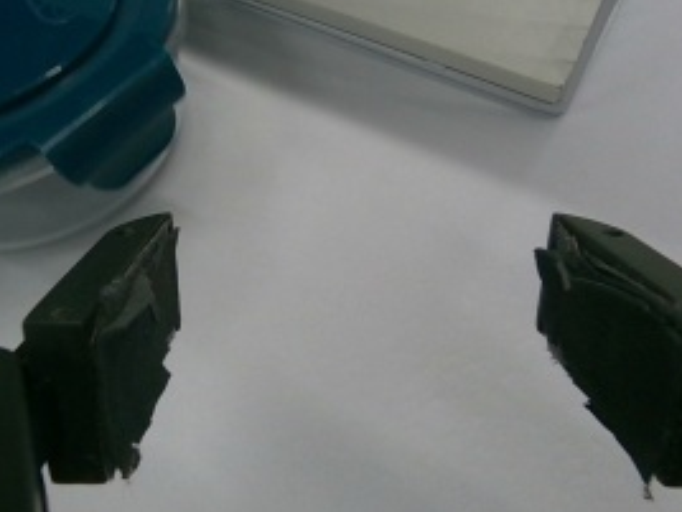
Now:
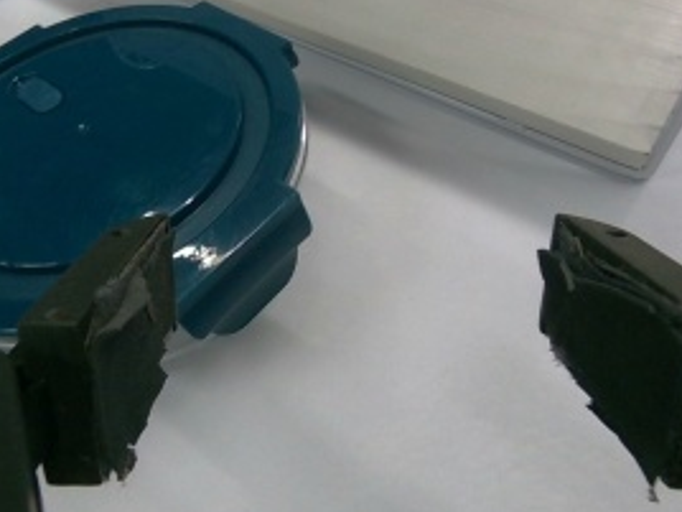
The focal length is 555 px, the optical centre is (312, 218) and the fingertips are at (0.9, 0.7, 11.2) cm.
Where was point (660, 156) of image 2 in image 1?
[573, 89]
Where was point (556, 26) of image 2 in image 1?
out of view
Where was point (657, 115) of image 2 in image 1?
[571, 50]
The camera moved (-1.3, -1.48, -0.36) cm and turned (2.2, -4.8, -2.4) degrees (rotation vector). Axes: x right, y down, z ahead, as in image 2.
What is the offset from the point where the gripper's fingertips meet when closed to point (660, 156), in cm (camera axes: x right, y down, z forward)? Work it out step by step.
In image 1: (573, 89)
Lens distortion: small
With the camera's turn undone = (573, 89) rotated by (-2.2, 4.8, 2.4) degrees = (635, 118)
Disparity in y = 118 - 156 = -38 px
Pixels from centre = 118 - 218 = -100 px
Depth = (focal length * move down - pixels from centre * move ahead) / disparity = (555 * (-1.48) - (-100) * (-0.36)) / (-38) = (-821.4 - 36) / (-38) = -857.4 / (-38) = 22.6 cm
Right of the camera = (x - centre x) * depth / focal length = (660 - 312) * 22.6 / 555 = 14.2 cm
Down from the camera = (y - centre y) * depth / focal length = (156 - 218) * 22.6 / 555 = -2.5 cm
From the fingertips = (right, down, depth) - fingertips = (14.2, -2.5, 22.6) - (0.9, 0.7, 11.2) = (13.3, -3.2, 11.4) cm
Is that point where the fingertips would close? no
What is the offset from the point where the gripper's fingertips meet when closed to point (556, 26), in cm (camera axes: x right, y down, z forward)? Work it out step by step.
In image 1: out of view, so can't triangulate
Depth ~ 27.7 cm
Right of the camera = (x - centre x) * depth / focal length = (556 - 312) * 27.7 / 555 = 12.2 cm
Down from the camera = (y - centre y) * depth / focal length = (26 - 218) * 27.7 / 555 = -9.6 cm
From the fingertips = (right, down, depth) - fingertips = (12.2, -9.6, 27.7) - (0.9, 0.7, 11.2) = (11.3, -10.3, 16.5) cm
Is that point where the fingertips would close? no
